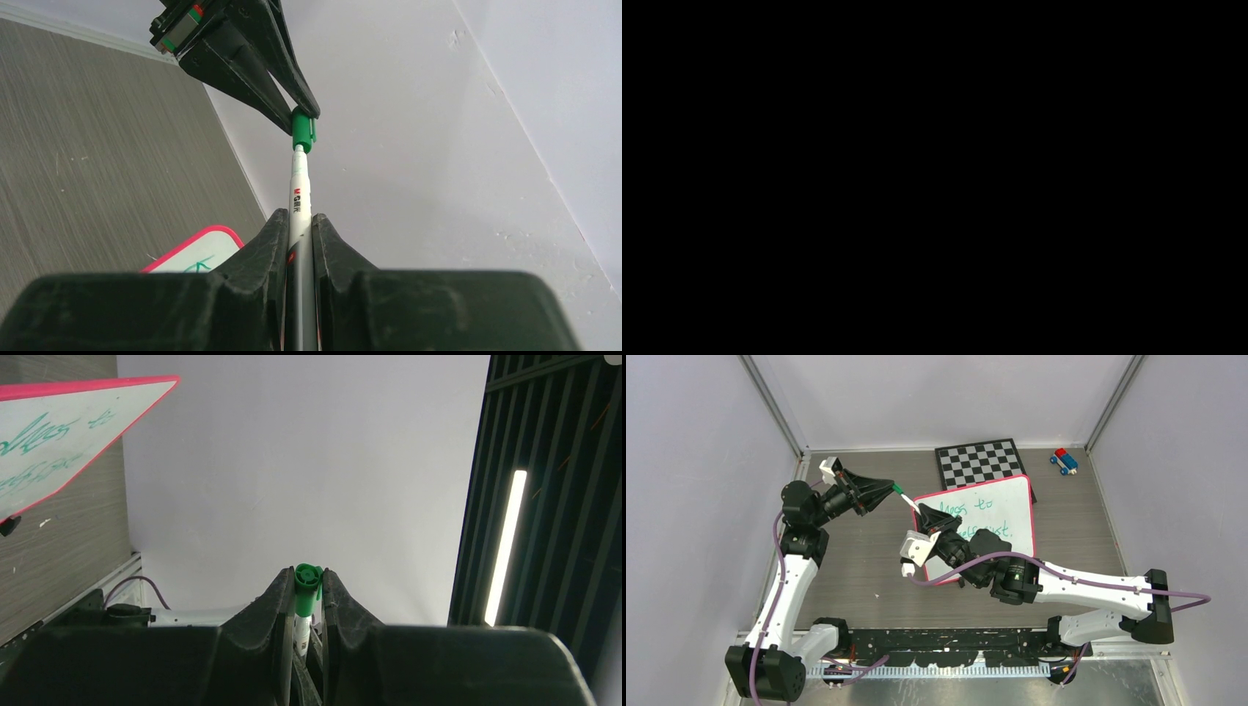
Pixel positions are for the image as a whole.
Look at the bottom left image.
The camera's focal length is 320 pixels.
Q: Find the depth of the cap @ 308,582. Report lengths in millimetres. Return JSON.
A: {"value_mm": 149}
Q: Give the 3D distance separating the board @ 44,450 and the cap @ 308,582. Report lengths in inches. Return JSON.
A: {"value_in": 11.2}
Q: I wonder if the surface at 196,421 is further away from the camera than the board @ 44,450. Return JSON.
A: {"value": true}
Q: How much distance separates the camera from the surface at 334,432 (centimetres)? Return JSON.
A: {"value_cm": 80.7}
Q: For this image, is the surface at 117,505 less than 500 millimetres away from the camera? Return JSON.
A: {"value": false}
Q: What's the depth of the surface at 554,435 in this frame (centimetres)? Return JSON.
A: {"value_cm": 208.3}
